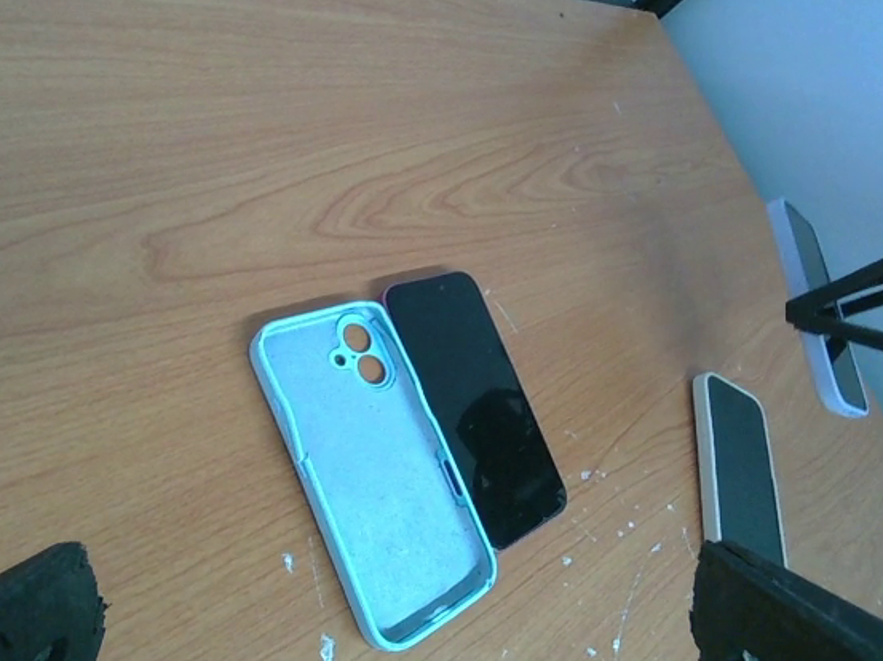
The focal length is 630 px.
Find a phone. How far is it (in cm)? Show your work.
Location: (441, 315)
Edge pixels: (424, 280), (534, 529)
Size in pixels = √((534 − 424)² + (529 − 280)²) = 272 px
Physical size ≈ 14.4 cm
Depth = focal length × physical size ÷ size in pixels = 630 × 14.4 ÷ 272 = 33.4 cm
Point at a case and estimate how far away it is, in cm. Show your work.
Location: (412, 558)
Edge pixels: (308, 314), (441, 625)
Size in pixels = √((441 − 308)² + (625 − 314)²) = 338 px
Physical size ≈ 15.2 cm
Depth = focal length × physical size ÷ size in pixels = 630 × 15.2 ÷ 338 = 28.3 cm
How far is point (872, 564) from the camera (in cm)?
52.7
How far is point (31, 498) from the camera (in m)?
0.214
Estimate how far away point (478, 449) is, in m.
0.322
